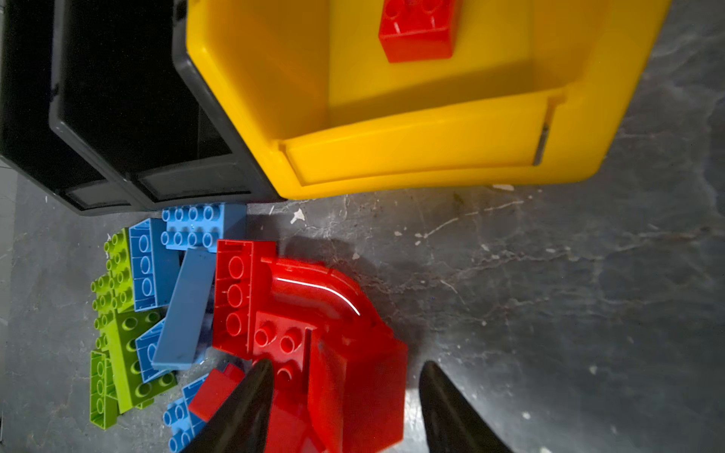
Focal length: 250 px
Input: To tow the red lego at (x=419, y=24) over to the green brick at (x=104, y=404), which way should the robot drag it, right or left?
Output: left
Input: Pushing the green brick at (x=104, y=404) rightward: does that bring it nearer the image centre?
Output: yes
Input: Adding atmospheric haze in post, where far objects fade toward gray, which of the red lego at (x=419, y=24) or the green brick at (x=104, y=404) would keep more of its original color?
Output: the red lego
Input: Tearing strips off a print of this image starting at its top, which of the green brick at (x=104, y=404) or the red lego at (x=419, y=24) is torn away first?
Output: the red lego
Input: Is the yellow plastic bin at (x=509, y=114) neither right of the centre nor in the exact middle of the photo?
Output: no
